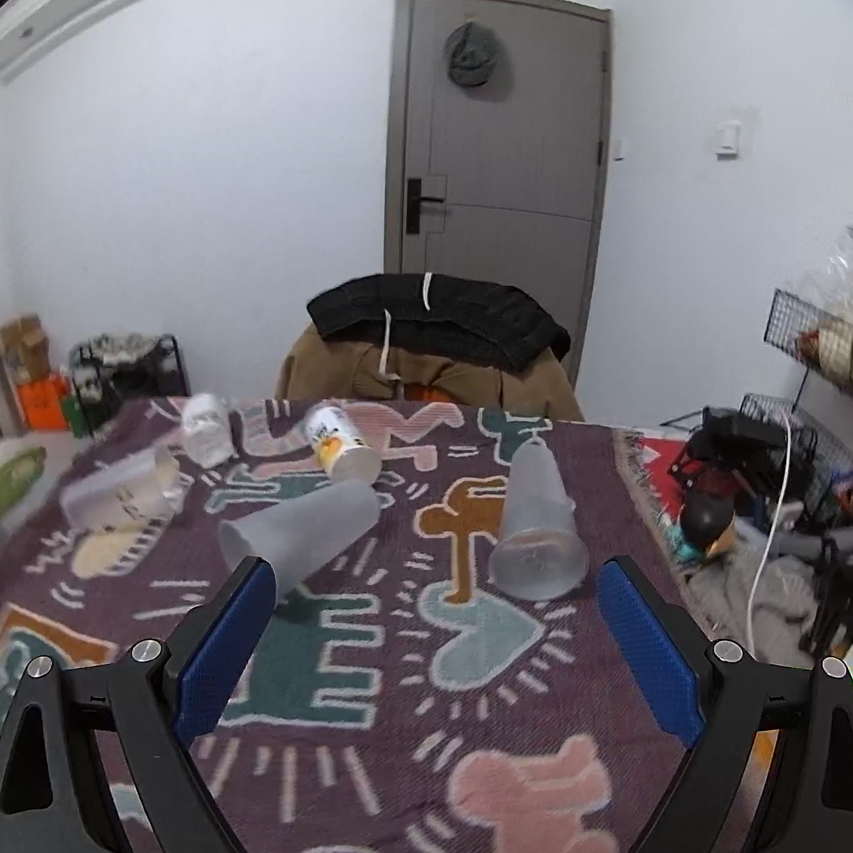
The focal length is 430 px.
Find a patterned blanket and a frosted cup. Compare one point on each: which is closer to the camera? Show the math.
Patterned blanket: pixel (411, 717), depth: about 27.4 cm
Frosted cup: pixel (297, 534), depth: about 35.1 cm
Depths: 27.4 < 35.1
Closer to the camera: patterned blanket
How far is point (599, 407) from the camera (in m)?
1.656
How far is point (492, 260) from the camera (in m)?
1.656
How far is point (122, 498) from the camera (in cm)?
38.1
